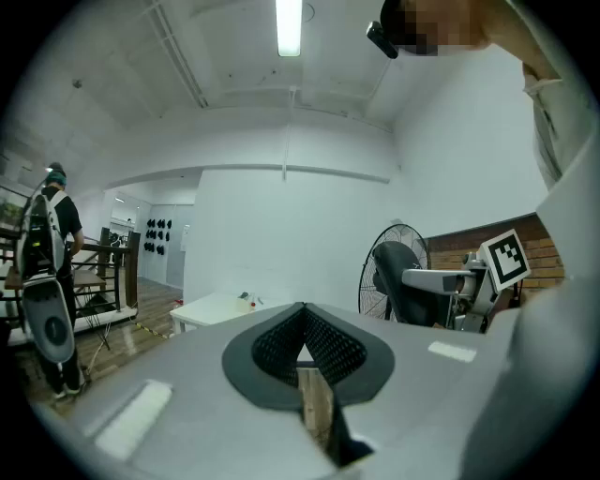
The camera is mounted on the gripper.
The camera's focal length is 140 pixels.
The distance from the camera to the spot at pixel [336, 290] is 1.27 m.
The distance from the camera to the table at [211, 307] is 0.88 m.
The distance from the camera to the spot at pixel [376, 330] is 0.06 m.
The distance from the camera to the spot at pixel [340, 265] is 1.31 m.
The distance from the camera to the spot at pixel [223, 229] is 1.30 m.
The distance from the camera to the spot at pixel [285, 216] is 1.35 m.
Looking through the camera, the spot at pixel [331, 217] is about 1.36 m away.
The distance from the camera to the spot at pixel [326, 122] is 1.45 m.
